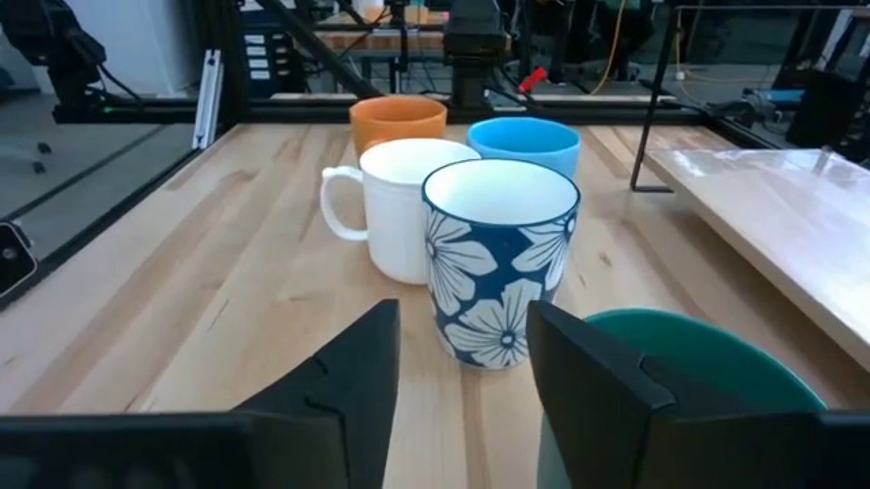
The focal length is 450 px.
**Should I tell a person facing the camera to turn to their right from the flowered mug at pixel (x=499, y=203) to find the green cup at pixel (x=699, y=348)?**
No.

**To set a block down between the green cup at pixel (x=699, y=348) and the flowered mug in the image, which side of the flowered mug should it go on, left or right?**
Right.

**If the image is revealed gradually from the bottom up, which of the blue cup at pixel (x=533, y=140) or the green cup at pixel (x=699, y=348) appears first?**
The green cup.

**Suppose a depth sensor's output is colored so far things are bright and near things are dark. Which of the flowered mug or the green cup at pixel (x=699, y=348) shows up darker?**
The green cup.

